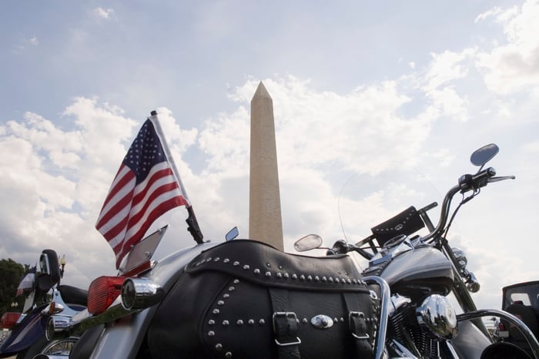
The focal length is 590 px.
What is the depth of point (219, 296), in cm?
177.9
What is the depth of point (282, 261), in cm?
189.8
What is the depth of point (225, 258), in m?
1.832
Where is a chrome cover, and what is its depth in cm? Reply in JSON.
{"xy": [438, 317], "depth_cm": 222.5}
